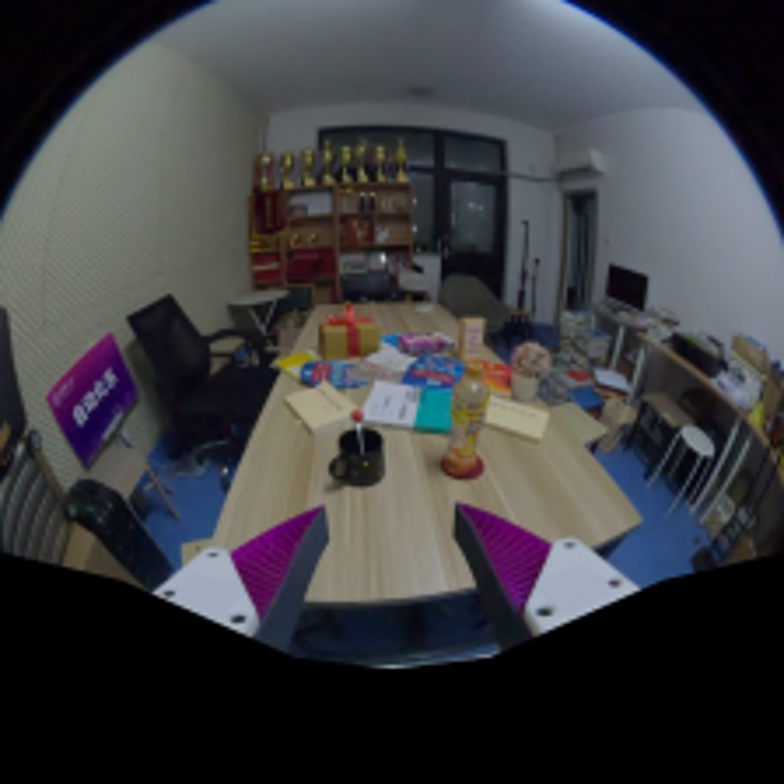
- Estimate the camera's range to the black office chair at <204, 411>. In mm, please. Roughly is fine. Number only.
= 1289
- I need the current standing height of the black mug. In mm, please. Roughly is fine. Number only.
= 75
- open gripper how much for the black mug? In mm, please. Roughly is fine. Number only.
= 82
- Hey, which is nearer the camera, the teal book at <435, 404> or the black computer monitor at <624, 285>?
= teal book
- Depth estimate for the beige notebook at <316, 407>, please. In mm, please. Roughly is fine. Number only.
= 779
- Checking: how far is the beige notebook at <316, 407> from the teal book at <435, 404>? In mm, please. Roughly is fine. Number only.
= 312
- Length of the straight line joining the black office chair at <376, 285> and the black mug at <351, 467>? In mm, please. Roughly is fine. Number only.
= 2218
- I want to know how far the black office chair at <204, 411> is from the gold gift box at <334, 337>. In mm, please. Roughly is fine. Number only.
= 808
